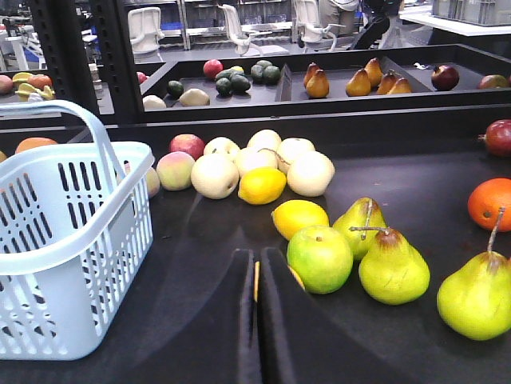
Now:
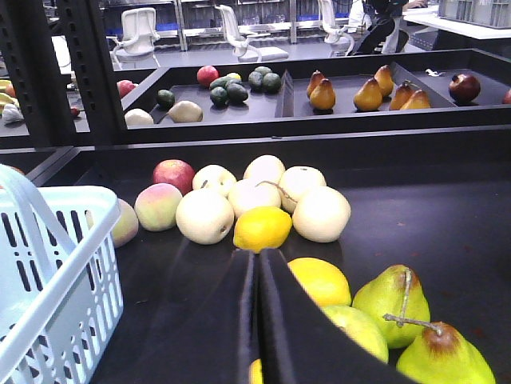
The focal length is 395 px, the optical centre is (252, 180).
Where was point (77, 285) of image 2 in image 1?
[126, 204]
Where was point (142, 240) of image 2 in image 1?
[163, 197]
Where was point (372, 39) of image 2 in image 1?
[368, 37]
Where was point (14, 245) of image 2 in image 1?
[67, 189]
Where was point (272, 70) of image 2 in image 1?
[272, 63]
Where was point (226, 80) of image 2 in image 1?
[230, 72]
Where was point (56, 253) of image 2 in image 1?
[99, 196]
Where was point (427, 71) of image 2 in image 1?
[415, 65]
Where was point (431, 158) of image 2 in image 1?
[408, 135]
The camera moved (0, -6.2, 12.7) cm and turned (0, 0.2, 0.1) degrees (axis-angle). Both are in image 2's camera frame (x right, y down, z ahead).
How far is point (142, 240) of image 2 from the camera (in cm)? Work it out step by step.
In image 1: (163, 197)
Lens distortion: small
With the camera's turn undone = (163, 197) rotated by (0, -0.2, -0.1) degrees = (162, 197)
Shift in y = 197 − 240 = -43 px
Pixels from centre = 197 − 180 = 17 px
Depth = (focal length × move down − pixels from centre × move ahead) / shift = (395 × (-6.2) − 17 × 12.7) / (-43) = (-2449 − 215.9) / (-43) = -2664.9 / (-43) = 62.0 cm
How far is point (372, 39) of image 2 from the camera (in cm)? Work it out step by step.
In image 1: (368, 37)
Lens distortion: small
With the camera's turn undone = (368, 37) rotated by (0, -0.2, -0.1) degrees = (366, 37)
Shift in x = 366 − 372 = -6 px, too small to triangulate
Depth ≈ 241.8 cm
